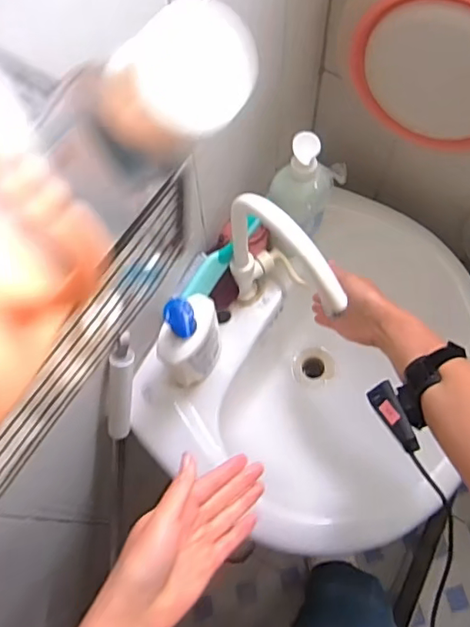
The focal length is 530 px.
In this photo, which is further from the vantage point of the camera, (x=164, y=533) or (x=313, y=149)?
(x=313, y=149)

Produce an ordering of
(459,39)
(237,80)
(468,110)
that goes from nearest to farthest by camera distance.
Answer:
(237,80)
(459,39)
(468,110)

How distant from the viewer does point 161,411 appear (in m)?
0.732

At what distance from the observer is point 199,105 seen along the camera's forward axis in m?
0.137

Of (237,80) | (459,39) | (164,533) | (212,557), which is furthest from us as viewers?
(459,39)

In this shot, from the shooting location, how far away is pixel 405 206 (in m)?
0.916

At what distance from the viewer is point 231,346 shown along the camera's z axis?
30.43 inches

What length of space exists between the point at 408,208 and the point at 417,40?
35.1 centimetres

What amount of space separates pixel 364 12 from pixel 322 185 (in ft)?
0.712

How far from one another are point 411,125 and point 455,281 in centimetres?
24.9

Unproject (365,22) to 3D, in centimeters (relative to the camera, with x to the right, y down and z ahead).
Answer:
(16.1, -36.1, 62.1)

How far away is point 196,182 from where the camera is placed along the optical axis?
62.0 cm

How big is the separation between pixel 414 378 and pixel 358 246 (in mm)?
388

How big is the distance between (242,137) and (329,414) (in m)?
0.431

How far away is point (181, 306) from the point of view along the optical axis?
0.590m

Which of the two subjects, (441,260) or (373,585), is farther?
(373,585)

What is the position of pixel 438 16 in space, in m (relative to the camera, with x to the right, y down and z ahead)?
(0.234, -0.341, 0.566)

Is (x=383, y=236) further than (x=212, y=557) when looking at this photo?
Yes

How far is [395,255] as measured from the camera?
842mm

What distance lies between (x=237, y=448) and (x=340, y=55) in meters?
0.585

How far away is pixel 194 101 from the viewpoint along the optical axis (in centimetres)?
13.7

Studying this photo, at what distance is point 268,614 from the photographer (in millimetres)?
1270

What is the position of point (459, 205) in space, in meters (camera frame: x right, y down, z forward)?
(0.371, -0.177, 0.841)
